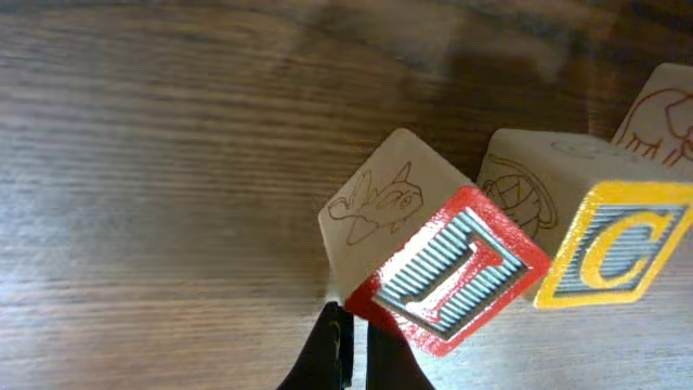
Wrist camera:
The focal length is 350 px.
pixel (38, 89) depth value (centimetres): 6.3
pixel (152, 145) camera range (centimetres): 7.2
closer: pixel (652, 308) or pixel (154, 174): pixel (154, 174)
